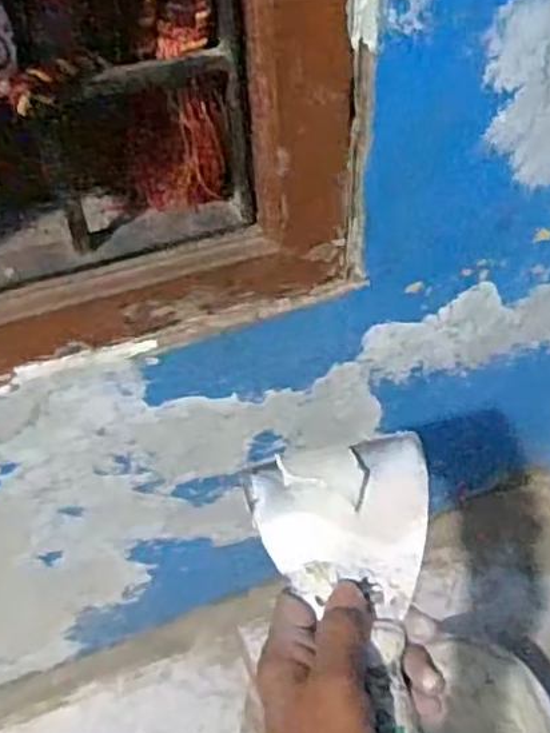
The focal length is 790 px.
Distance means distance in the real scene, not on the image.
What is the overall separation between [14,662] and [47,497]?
0.265 metres

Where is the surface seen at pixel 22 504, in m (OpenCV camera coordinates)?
(-0.177, 0.099, 0.574)

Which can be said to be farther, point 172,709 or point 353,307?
point 172,709

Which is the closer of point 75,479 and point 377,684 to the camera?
point 377,684

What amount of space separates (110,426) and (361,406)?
19.8 centimetres

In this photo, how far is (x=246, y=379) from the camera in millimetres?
563

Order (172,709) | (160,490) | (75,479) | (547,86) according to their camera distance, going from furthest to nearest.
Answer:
(172,709)
(160,490)
(75,479)
(547,86)

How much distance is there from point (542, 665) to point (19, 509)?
53.6 centimetres

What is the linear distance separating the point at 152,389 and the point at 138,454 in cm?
6.9

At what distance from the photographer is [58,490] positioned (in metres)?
0.573

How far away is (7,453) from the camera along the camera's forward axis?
20.93 inches

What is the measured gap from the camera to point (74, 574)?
68.4cm

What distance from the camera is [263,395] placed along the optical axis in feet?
1.901

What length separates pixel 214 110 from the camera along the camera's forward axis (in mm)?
455

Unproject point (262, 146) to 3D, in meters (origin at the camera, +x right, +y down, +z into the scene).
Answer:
(-0.006, -0.120, 0.450)

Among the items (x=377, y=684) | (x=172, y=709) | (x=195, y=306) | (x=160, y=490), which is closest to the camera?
(x=377, y=684)

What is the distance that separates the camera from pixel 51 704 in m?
0.788

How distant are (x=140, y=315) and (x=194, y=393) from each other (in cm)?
8.0

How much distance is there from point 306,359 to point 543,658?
0.448m

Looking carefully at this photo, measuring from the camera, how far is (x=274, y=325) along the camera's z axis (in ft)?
1.777

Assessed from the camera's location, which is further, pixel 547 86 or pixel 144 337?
pixel 144 337

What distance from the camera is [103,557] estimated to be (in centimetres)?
68.2

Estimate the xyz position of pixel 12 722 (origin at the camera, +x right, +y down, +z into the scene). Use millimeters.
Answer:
(-255, 351, 779)
